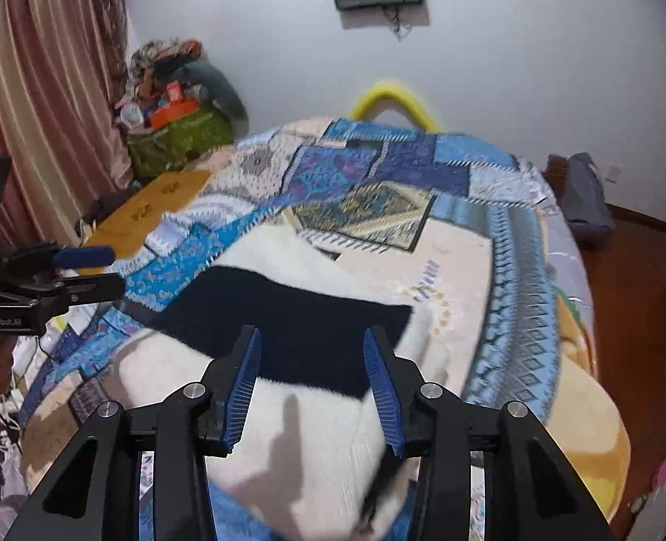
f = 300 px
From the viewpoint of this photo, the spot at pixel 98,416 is 54 millimeters away.
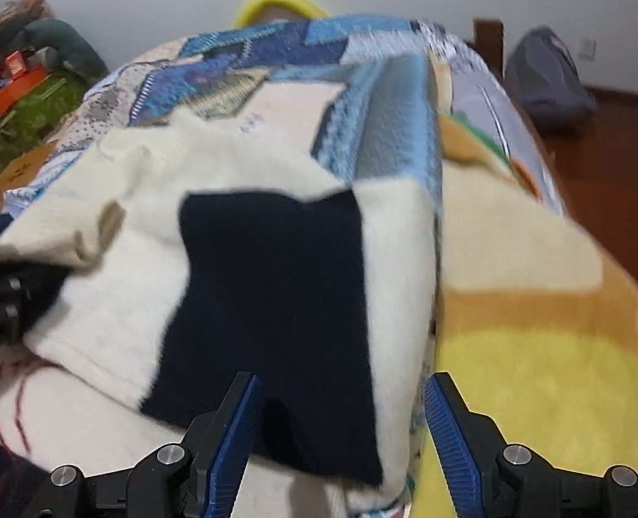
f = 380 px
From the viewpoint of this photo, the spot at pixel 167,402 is 145 millimeters away.
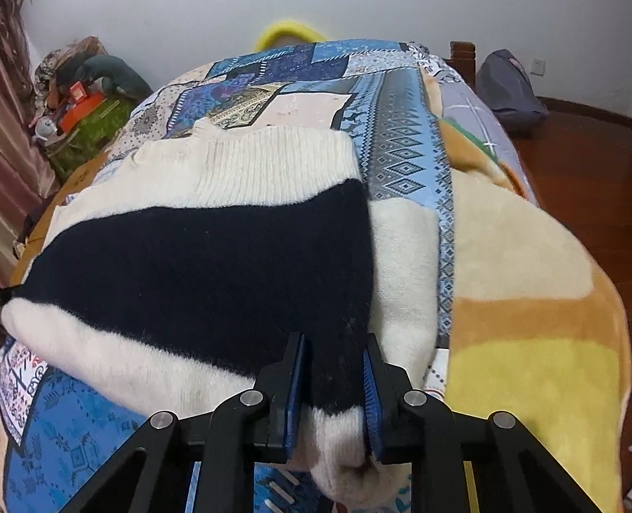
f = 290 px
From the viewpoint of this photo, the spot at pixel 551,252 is 138 millimeters away.
